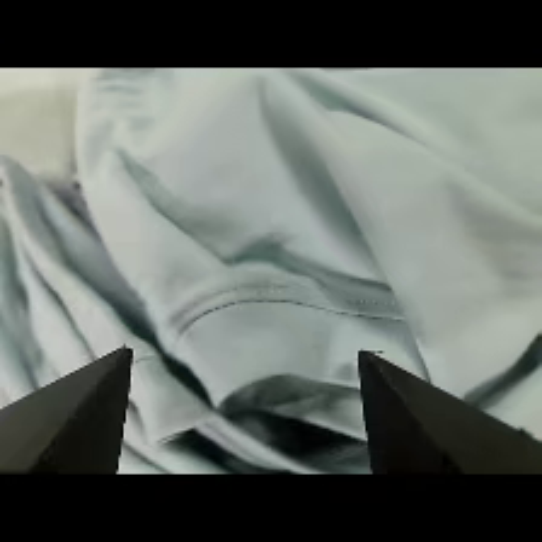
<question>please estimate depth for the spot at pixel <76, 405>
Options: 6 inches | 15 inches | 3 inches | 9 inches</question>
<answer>3 inches</answer>
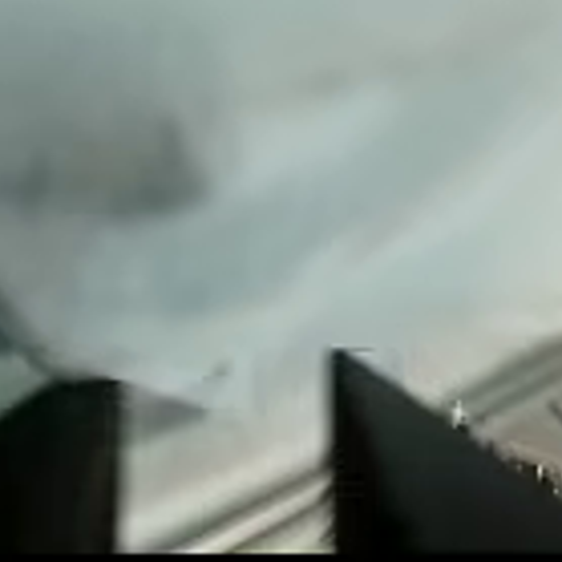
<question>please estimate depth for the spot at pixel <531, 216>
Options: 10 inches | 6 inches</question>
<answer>10 inches</answer>
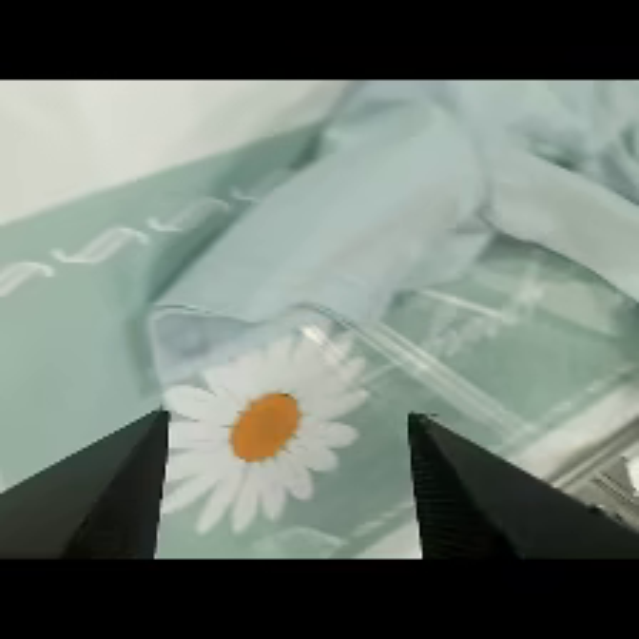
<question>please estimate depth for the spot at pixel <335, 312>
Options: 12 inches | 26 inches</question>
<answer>12 inches</answer>
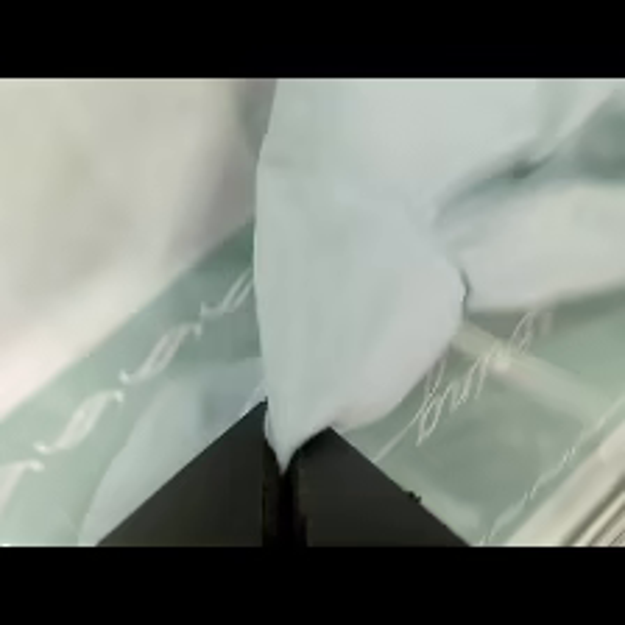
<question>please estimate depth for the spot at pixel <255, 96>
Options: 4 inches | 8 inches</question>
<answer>8 inches</answer>
